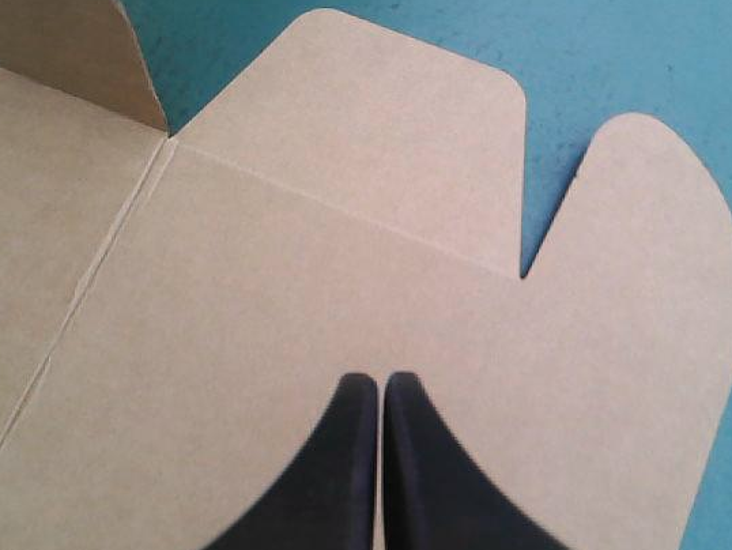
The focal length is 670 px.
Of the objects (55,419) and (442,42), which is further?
(442,42)

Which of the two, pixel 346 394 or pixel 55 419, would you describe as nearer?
pixel 346 394

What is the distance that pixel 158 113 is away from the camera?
0.32 meters

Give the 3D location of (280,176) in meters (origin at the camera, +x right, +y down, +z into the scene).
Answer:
(-0.041, -0.048, 0.325)

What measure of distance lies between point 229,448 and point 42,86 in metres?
0.20

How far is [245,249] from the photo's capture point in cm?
31.7

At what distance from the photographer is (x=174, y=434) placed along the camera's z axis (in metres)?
0.30

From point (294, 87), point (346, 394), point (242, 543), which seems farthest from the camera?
point (294, 87)

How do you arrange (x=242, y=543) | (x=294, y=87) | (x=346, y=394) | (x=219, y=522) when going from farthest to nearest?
(x=294, y=87), (x=219, y=522), (x=346, y=394), (x=242, y=543)

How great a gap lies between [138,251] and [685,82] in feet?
0.92

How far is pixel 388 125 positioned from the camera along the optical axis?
1.085 ft

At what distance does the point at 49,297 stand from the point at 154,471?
0.305 ft

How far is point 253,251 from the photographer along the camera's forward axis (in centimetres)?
31.7

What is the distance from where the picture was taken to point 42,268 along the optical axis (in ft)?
1.03

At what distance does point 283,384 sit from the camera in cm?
30.5

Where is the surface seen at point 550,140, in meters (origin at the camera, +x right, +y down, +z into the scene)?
(0.091, -0.066, 0.330)

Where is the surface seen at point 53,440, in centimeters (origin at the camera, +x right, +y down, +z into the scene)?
(-13.6, 7.2, 29.9)

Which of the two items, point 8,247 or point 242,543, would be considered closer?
point 242,543

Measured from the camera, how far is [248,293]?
31.3 centimetres

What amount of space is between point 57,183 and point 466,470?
292mm

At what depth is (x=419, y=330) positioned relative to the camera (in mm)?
311

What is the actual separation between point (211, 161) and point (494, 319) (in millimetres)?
155

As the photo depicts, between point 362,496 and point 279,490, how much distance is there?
0.033 ft
